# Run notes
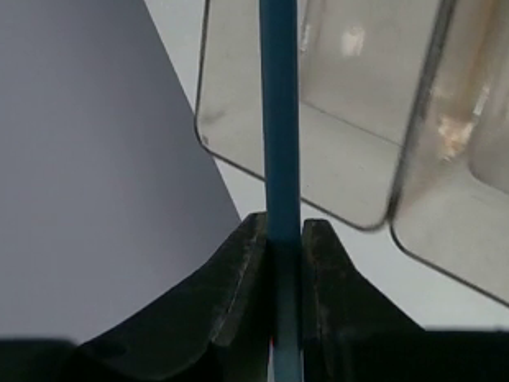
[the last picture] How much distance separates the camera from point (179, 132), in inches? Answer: 12.9 inches
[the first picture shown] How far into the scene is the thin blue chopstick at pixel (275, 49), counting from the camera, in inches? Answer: 4.0 inches
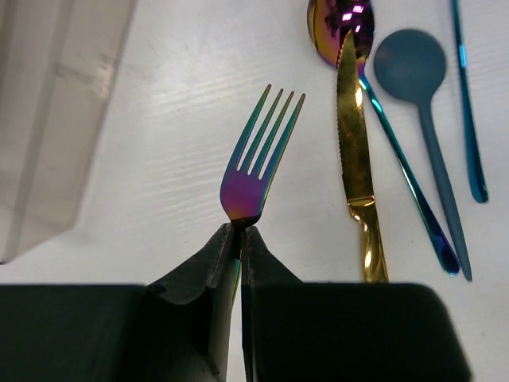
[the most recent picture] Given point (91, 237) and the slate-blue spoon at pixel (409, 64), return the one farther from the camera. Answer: point (91, 237)
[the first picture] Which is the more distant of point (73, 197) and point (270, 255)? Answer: point (73, 197)
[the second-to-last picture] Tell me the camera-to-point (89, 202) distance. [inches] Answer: 12.1 inches
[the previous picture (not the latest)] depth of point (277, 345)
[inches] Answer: 5.0 inches
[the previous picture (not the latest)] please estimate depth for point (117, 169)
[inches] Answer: 12.6 inches
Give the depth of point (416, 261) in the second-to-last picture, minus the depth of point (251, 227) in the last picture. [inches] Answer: 5.0 inches
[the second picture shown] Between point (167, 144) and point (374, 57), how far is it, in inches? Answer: 5.8 inches
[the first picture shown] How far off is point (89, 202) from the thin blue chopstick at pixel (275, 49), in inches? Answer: 8.7 inches
